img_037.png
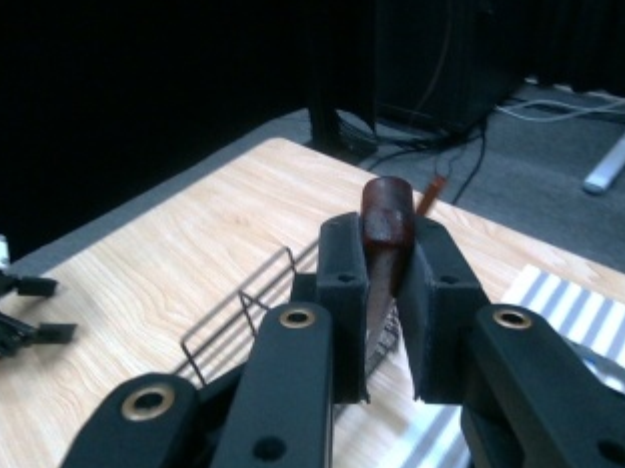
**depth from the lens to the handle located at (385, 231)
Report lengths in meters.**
About 0.09 metres.

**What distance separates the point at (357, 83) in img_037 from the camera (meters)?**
About 1.50 metres.

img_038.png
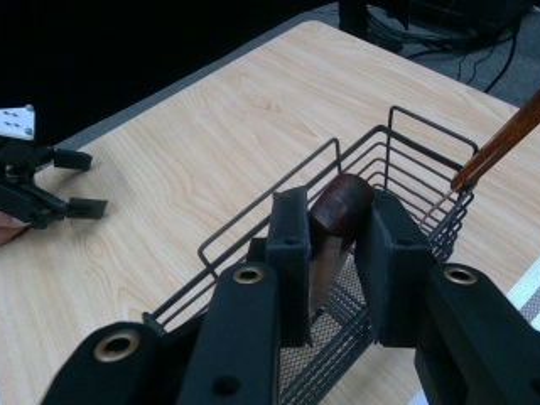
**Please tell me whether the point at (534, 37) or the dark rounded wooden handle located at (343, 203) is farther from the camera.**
The point at (534, 37).

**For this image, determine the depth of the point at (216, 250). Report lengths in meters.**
About 0.38 metres.

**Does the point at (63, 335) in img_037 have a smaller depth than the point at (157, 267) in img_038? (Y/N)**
N.

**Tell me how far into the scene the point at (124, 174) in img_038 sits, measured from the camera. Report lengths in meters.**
About 0.48 metres.

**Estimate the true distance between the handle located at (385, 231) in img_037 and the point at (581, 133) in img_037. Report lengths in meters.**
About 2.03 metres.

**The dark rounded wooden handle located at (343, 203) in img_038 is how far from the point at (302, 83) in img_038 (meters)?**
About 0.47 metres.

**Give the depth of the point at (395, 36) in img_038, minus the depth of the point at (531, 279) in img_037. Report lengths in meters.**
1.08 metres.

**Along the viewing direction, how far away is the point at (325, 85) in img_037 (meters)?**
About 1.43 metres.

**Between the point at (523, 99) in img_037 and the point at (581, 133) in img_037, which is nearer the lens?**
The point at (581, 133) in img_037.

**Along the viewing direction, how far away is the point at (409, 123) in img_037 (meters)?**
About 1.84 metres.

